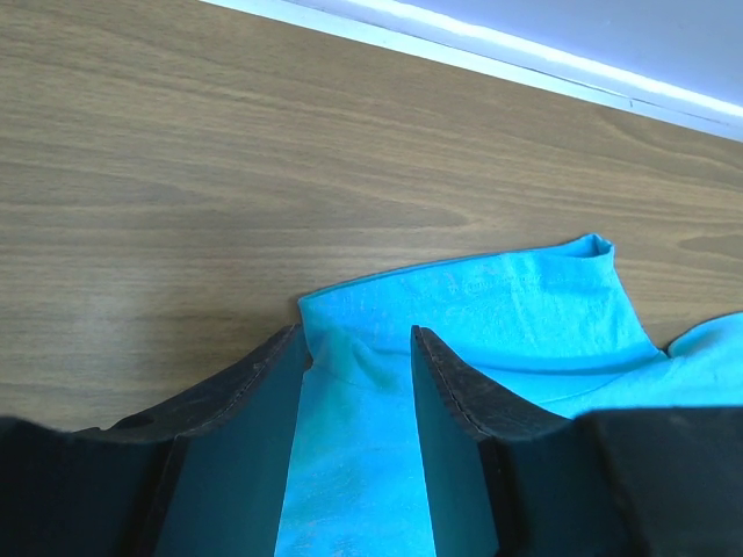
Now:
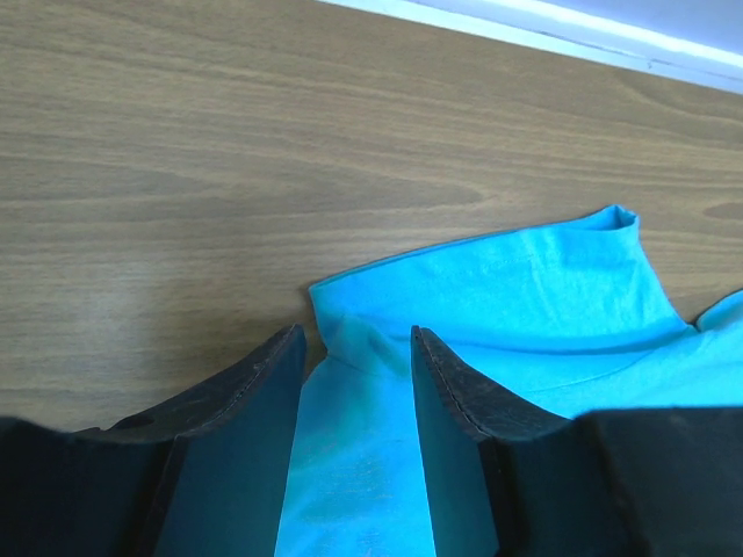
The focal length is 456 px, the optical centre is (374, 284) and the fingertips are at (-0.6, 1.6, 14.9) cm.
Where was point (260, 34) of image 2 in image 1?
[264, 60]
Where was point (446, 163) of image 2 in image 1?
[434, 187]
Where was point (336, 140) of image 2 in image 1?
[330, 162]
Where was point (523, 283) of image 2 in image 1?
[502, 304]
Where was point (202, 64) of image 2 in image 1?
[208, 85]
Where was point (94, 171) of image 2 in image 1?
[101, 180]
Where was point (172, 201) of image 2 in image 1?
[173, 212]
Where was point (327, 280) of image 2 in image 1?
[317, 292]
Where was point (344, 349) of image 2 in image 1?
[329, 360]
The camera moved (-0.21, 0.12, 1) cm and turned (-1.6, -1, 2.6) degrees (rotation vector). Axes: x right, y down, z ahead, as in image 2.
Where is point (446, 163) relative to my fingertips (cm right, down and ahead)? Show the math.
In image 1: (434, 187)
Lens distortion: small
With the camera's turn undone = (434, 187) rotated by (1.6, 1, -2.6) degrees = (438, 171)
Parallax in x = 438 - 446 = -8 px, too small to triangulate
Depth by eye ≈ 19.7 cm
Right of the camera = (x - centre x) × depth / focal length = (446 - 374) × 19.7 / 456 = 3.1 cm
Down from the camera = (y - centre y) × depth / focal length = (163 - 284) × 19.7 / 456 = -5.2 cm
Offset = (right, down, depth) - fingertips = (3.1, -5.2, 19.7) - (-0.6, 1.6, 14.9) = (3.7, -6.8, 4.8) cm
Between the fingers? no
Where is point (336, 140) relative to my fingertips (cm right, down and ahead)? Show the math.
In image 1: (330, 162)
Lens distortion: small
With the camera's turn undone = (330, 162) rotated by (1.6, 1, -2.6) degrees = (332, 150)
Parallax in y = 150 - 140 = 10 px
Pixels from centre = 150 - 284 = -134 px
Depth = (focal length × move down - pixels from centre × move ahead) / parallax = (456 × 0.12 - (-134) × 1) / 10 = (54.72 - (-134)) / 10 = 188.72 / 10 = 18.9 cm
Right of the camera = (x - centre x) × depth / focal length = (336 - 374) × 18.9 / 456 = -1.6 cm
Down from the camera = (y - centre y) × depth / focal length = (140 - 284) × 18.9 / 456 = -6.0 cm
Offset = (right, down, depth) - fingertips = (-1.6, -6.0, 18.9) - (-0.6, 1.6, 14.9) = (-1.0, -7.6, 4.0) cm
Between the fingers? no
